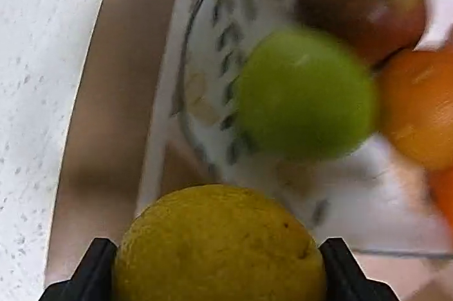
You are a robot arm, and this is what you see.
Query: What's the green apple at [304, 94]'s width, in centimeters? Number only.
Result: 5.6
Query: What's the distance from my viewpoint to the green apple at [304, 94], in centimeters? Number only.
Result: 14.2
